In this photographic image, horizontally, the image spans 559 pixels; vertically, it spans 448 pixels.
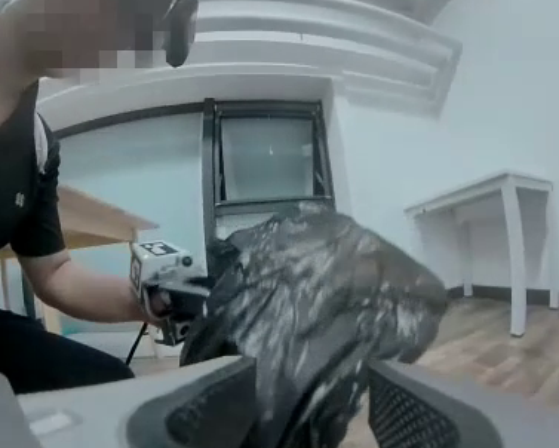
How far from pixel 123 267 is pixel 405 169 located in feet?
7.555

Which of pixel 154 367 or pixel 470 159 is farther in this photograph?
pixel 470 159

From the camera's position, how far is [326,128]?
1.814 meters

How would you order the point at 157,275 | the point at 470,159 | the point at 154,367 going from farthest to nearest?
1. the point at 470,159
2. the point at 154,367
3. the point at 157,275

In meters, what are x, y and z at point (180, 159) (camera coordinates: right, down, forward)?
(-0.801, -0.524, 1.748)

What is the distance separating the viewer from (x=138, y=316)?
0.341m

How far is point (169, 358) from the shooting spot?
1.100 metres

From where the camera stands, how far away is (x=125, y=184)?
1665 mm

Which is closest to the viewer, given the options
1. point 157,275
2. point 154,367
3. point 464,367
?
point 157,275

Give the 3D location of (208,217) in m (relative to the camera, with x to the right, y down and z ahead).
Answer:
(-0.515, -0.053, 1.611)

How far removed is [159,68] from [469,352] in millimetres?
2603

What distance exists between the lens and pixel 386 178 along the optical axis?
155.1 cm

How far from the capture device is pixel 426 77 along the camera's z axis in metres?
1.774

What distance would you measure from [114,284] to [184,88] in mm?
1781

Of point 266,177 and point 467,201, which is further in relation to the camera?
point 266,177

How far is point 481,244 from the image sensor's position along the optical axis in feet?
4.474

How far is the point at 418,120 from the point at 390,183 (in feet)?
2.595

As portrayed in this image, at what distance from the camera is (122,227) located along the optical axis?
3.312 feet

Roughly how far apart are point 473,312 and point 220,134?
235.1 centimetres

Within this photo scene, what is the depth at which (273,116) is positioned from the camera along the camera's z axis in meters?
1.951

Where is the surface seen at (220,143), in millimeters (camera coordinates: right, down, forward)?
(-497, -672, 1829)

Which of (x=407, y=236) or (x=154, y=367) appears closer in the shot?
(x=154, y=367)

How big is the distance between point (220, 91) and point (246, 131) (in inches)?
15.84
